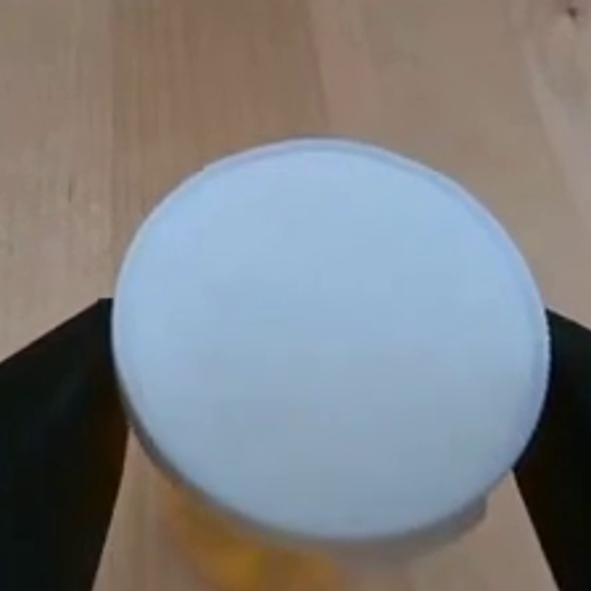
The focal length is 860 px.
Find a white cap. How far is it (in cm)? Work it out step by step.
Location: (328, 354)
Endpoints: (266, 147), (400, 558)
Size in the image = √((400 - 266)² + (558 - 147)²) = 432 px
True size ≈ 4.4 cm
Depth = focal length × true size / size in the image = 860 × 4.4 / 432 = 8.8 cm
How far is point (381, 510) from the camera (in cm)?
7.7
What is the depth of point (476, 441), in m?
0.081
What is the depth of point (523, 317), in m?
0.087
